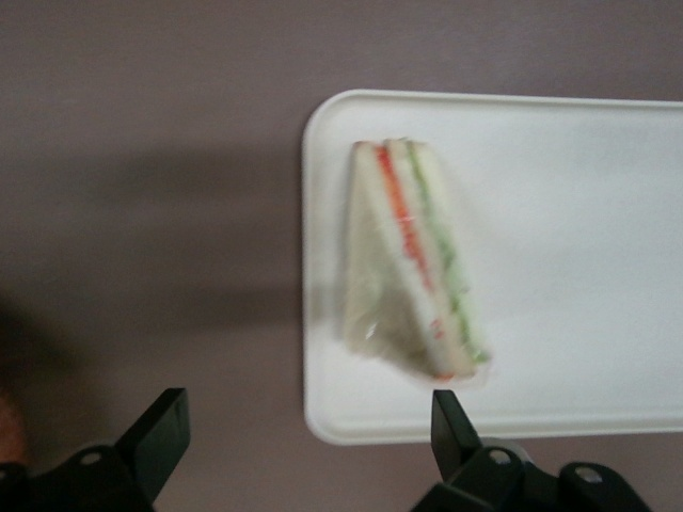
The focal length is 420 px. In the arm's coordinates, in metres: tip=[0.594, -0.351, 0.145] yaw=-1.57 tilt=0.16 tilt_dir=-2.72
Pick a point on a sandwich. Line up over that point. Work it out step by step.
Sandwich: pixel (407, 308)
Spot straight below the gripper: (313, 276)
Offset right in the image ~ 0.066 m
Offset up in the image ~ -0.024 m
Image right, in the arm's axes = (cos(yaw), sin(yaw)) = (cos(-1.57), sin(-1.57)) = (0.001, -1.000)
Image up, in the arm's axes = (-sin(yaw), cos(yaw)) = (1.000, 0.001)
Move = offset right * image right + offset up * image up = 0.066 * (0.001, -1.000) + (-0.024) * (1.000, 0.001) = (-0.024, -0.066) m
Target = tip + move = (0.594, -0.351) + (-0.024, -0.066) = (0.570, -0.417) m
Distance to move = sqrt((-0.024)**2 + (-0.066)**2) = 0.070 m
Lined up before moving (within 0.02 m)? 0.070 >= 0.02, so no
